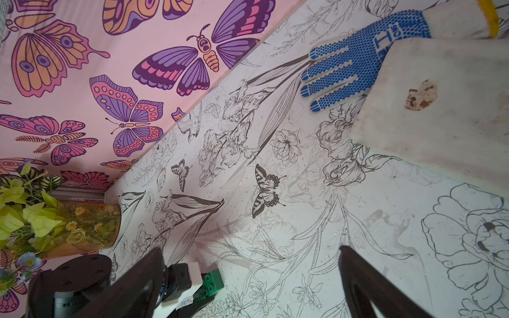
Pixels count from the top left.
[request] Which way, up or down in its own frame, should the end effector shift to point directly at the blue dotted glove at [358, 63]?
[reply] Up.
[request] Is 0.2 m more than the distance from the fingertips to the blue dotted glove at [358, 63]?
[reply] No.
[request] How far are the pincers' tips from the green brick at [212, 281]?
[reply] Approx. 28.7 cm.
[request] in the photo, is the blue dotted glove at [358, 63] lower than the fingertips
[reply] No.
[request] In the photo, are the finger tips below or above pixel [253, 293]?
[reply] Above.
